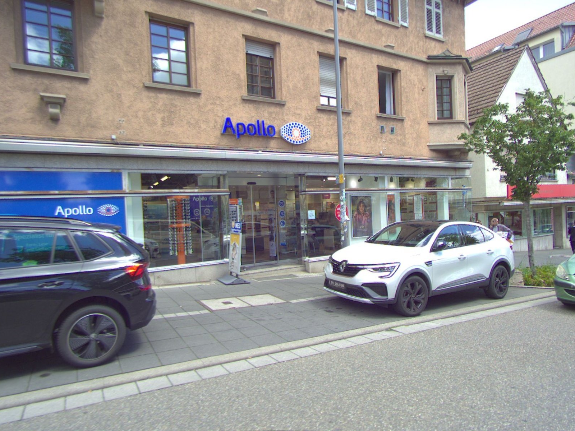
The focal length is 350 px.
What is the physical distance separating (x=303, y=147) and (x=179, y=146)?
3.67m

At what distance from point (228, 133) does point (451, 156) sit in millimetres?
9177

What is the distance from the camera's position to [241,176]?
34.5 ft

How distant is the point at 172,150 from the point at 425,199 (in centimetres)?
1149

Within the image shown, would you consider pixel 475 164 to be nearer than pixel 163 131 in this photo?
No

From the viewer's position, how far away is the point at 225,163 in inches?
358

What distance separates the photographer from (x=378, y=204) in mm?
12256

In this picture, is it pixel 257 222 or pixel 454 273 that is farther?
pixel 257 222

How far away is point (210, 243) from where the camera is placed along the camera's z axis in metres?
12.8

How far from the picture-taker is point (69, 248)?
3.72 metres

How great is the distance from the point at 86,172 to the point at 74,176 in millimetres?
242

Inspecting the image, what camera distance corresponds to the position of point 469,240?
22.9ft

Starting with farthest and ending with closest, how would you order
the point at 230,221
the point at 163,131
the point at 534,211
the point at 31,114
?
the point at 534,211 > the point at 230,221 > the point at 163,131 > the point at 31,114

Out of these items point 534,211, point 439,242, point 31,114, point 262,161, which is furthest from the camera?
point 534,211

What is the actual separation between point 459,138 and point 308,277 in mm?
8503

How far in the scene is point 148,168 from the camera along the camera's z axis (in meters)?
8.10

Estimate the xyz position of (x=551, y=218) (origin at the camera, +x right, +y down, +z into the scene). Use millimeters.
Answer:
(16046, 170, 21888)

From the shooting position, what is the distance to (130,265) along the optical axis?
394 cm

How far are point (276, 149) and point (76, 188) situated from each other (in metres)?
4.89

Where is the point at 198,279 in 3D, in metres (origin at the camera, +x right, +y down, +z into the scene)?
(-2.17, 1.49, 8.55)

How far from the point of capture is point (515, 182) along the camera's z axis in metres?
10.1

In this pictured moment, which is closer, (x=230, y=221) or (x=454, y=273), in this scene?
(x=454, y=273)

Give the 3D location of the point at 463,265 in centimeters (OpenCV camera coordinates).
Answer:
(334, 92, 679)
